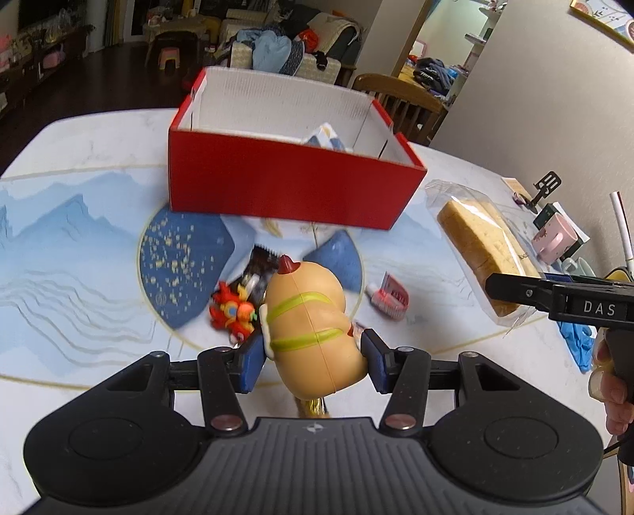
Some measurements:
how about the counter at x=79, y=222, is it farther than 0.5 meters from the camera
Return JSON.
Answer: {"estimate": false}
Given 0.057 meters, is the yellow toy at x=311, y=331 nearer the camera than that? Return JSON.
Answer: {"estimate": false}
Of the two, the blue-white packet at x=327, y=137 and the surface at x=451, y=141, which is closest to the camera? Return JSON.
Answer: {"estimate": "blue-white packet at x=327, y=137"}
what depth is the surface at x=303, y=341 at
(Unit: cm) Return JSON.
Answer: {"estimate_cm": 12.7}
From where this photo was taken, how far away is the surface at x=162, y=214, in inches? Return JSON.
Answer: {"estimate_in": 11.9}
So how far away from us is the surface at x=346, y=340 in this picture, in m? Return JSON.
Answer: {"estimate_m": 0.129}
